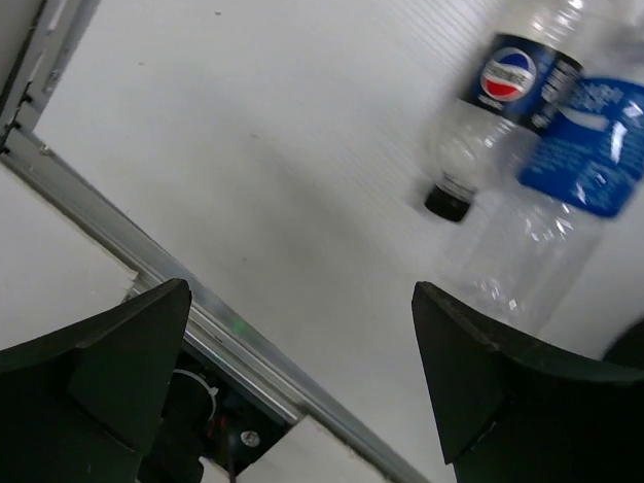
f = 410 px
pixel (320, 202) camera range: 32.1 centimeters
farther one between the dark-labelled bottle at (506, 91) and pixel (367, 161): Pixel (367, 161)
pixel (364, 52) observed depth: 28.3 centimeters
